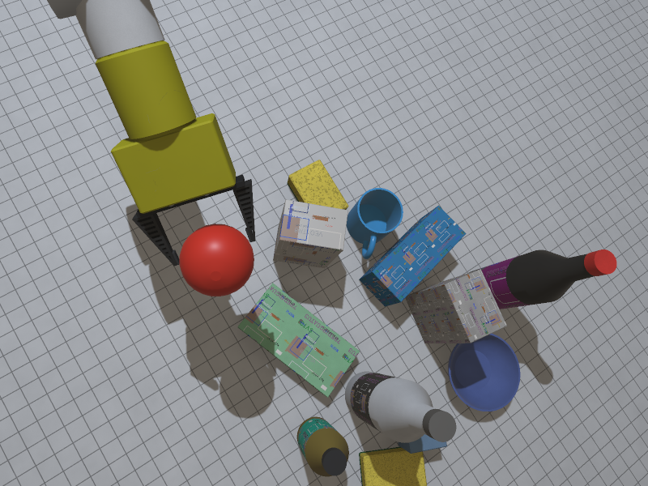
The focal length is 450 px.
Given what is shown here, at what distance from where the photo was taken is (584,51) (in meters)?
0.990

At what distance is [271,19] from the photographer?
87.8cm

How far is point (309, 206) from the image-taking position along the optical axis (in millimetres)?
642

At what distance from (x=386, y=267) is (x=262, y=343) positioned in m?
0.228

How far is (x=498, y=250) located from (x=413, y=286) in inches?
9.33

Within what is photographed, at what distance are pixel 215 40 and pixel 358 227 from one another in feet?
1.471

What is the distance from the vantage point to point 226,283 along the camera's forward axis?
0.439 meters

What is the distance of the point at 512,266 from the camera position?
668mm

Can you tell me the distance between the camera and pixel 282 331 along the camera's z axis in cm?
71.3

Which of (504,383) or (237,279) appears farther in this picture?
(504,383)

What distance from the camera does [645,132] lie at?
0.970 m

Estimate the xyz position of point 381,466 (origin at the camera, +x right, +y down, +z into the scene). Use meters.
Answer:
(0.089, 0.347, 0.704)

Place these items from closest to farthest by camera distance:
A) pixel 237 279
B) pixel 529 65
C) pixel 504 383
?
pixel 237 279 < pixel 504 383 < pixel 529 65

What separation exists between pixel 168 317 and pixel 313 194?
0.312 m

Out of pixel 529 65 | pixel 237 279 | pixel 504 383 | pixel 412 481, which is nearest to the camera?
pixel 237 279

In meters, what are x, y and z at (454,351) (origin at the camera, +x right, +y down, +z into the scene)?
(0.223, 0.184, 0.771)

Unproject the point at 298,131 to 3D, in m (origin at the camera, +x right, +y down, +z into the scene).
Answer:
(-0.047, -0.206, 0.836)

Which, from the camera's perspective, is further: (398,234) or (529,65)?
(529,65)

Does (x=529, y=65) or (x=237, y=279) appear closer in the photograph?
(x=237, y=279)

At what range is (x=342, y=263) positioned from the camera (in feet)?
2.611

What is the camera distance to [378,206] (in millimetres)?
819

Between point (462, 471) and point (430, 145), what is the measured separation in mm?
583

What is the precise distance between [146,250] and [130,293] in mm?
73
